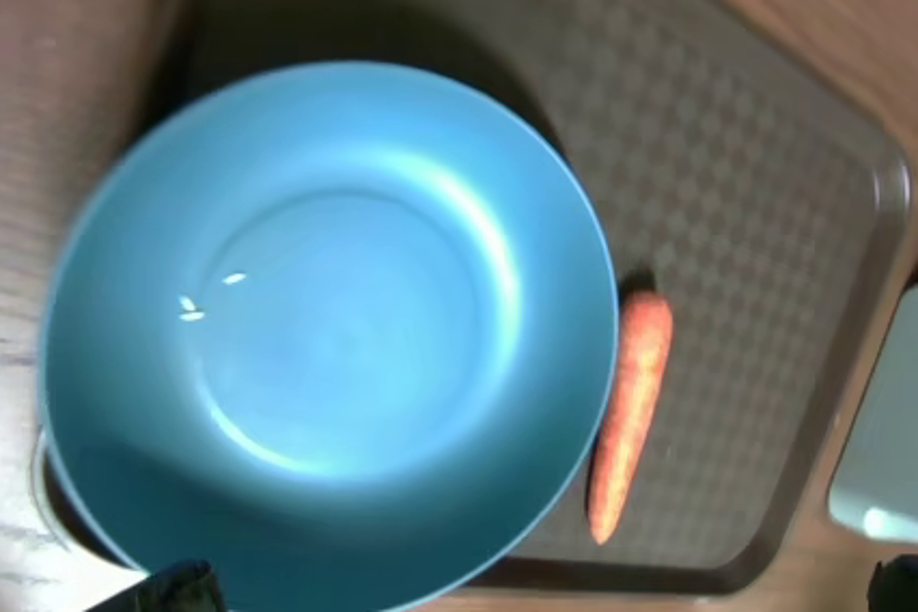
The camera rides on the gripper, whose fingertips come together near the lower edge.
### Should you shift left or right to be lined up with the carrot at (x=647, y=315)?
Should be right.

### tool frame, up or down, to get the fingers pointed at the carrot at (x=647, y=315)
Shift down.

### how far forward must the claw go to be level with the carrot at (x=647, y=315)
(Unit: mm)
236 mm.

